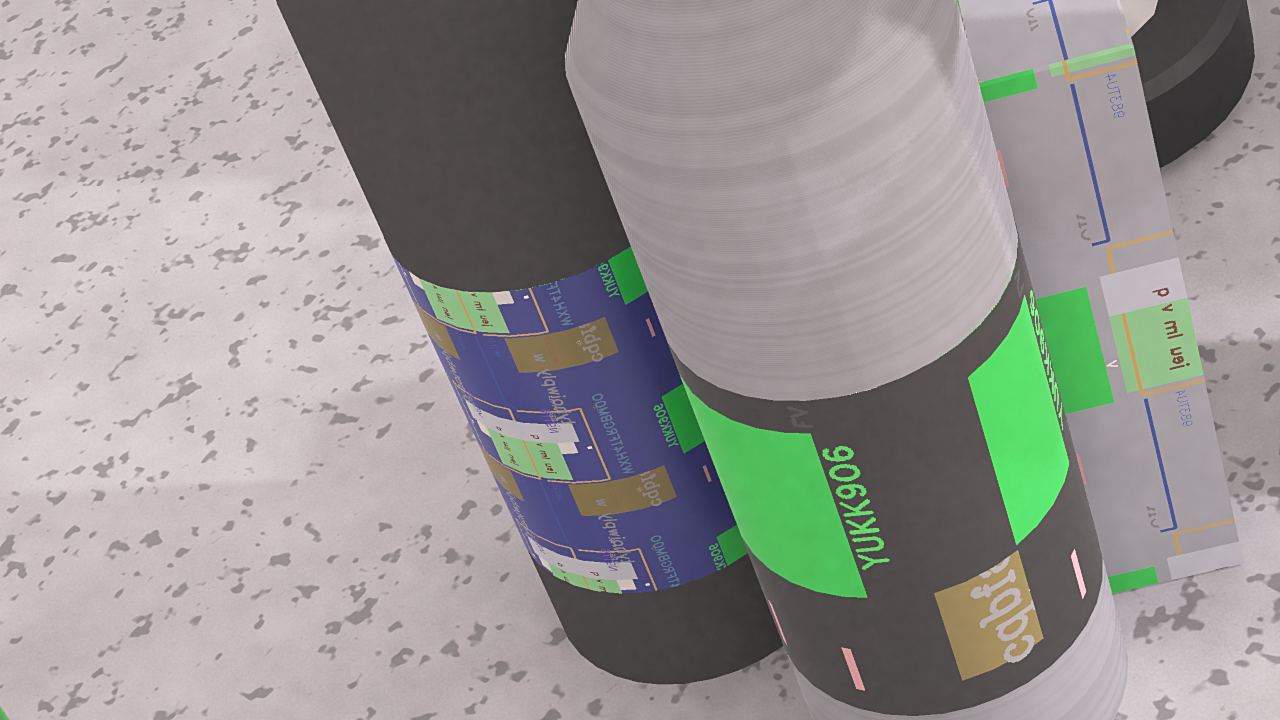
What is the direct line distance between the box at (x=1106, y=280) and pixel (x=311, y=102)?

45 centimetres.

Can you tell if pixel (x=189, y=417) is closer to the camera than the box at (x=1106, y=280)? Answer yes or no.

No.

Farther one, pixel (x=148, y=107) or pixel (x=1266, y=245)?

Pixel (x=148, y=107).

Give me the depth of pixel (x=683, y=481).

75 centimetres.

